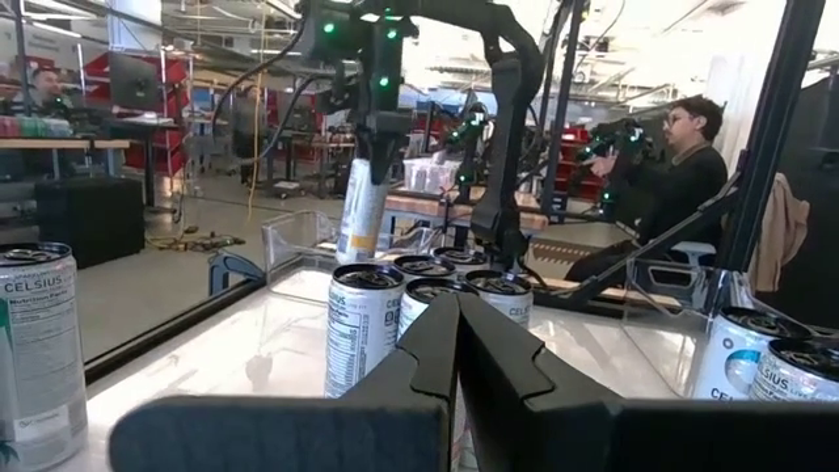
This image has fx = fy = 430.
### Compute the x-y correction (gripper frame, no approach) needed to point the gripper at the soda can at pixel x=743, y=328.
To center the soda can at pixel x=743, y=328 on the tool axis, the gripper moves 0.22 m to the right and 0.11 m down.

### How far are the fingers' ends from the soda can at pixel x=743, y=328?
About 0.30 m from the soda can at pixel x=743, y=328.

